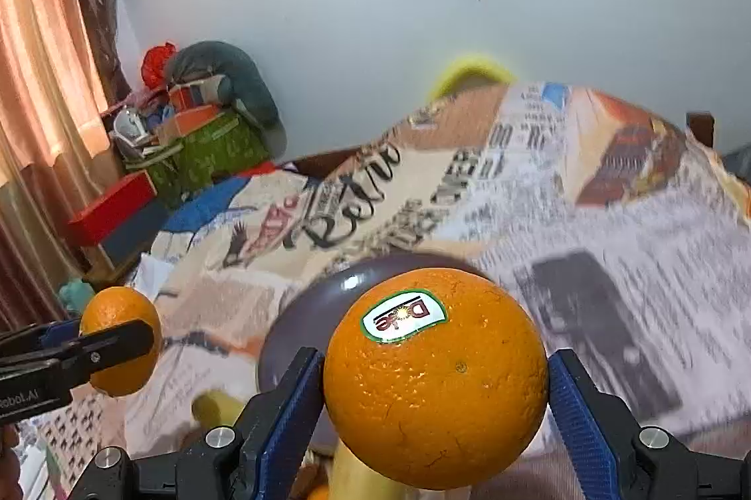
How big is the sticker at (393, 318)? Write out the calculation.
Real size: about 2.0 cm
Endpoints: (364, 332), (437, 299)
Size in the image = sqrt((437 - 364)^2 + (332 - 299)^2) = 80 px
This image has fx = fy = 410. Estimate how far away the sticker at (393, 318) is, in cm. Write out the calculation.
Distance = focal length * real size / size in the image = 410 * 2.0 / 80 = 10.2 cm
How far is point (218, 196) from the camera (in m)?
1.051
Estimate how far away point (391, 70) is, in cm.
148.8
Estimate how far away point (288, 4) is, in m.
1.372
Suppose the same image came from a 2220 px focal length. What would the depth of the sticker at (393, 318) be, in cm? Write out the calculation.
Distance = focal length * real size / size in the image = 2220 * 2.0 / 80 = 55.5 cm
